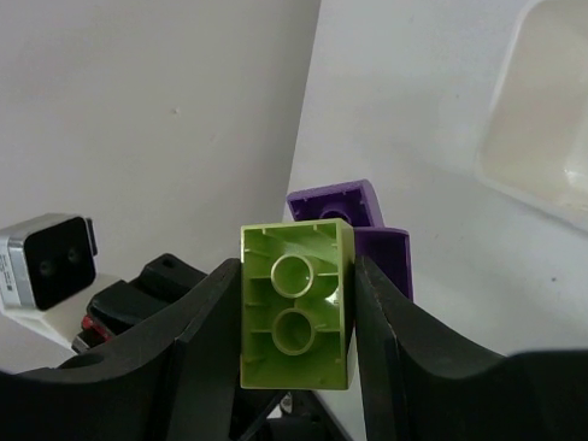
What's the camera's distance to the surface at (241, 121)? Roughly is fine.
About 72 cm
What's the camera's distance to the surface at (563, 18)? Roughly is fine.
About 22 cm
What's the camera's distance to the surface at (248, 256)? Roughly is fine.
About 14 cm
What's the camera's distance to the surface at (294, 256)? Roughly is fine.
About 13 cm
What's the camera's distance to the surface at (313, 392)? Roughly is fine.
About 54 cm
